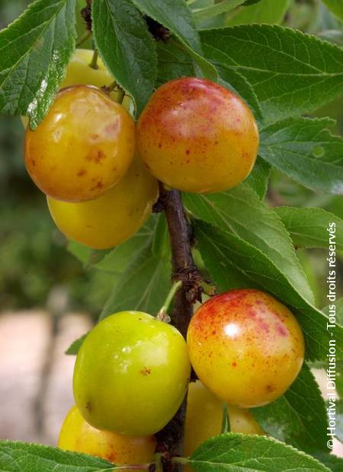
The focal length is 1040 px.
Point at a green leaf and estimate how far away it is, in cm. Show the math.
Position in the image: (251, 456)
Edges: (193, 453), (328, 470)
Size in pixels = √((328 − 193)² + (470 − 453)²) = 136 px
True size ≈ 3.7 cm
Depth = focal length × true size / size in pixels = 1040 × 3.7 / 136 = 28.3 cm
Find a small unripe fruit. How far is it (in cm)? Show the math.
Position in the image: (131, 374)
Edges: (111, 430), (152, 317)
Size in pixels = √((152 − 111)² + (430 − 317)²) = 120 px
True size ≈ 3.3 cm
Depth = focal length × true size / size in pixels = 1040 × 3.3 / 120 = 28.6 cm
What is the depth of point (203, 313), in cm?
29.1
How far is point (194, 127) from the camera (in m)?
0.28
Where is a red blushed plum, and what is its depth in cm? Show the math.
Position in the image: (197, 136)
Edges: (145, 109), (252, 165)
Size in pixels = √((252 − 145)² + (165 − 109)²) = 121 px
True size ≈ 3.3 cm
Depth = focal length × true size / size in pixels = 1040 × 3.3 / 121 = 28.4 cm
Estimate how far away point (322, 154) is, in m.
0.38
